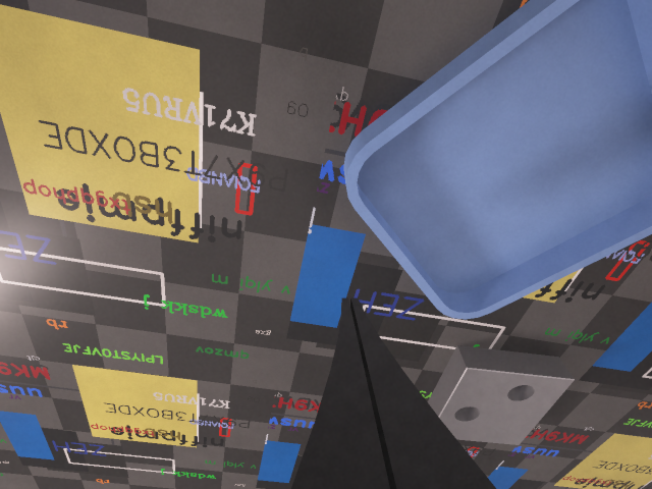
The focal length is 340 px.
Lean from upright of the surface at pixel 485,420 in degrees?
90°
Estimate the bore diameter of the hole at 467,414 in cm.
1.4 cm
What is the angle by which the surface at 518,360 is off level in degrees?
90°
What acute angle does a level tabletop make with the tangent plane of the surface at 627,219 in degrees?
90°
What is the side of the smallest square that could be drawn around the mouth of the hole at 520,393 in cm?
1.4 cm
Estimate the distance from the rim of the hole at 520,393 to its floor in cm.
0.7 cm
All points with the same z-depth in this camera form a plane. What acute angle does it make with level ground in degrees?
32°
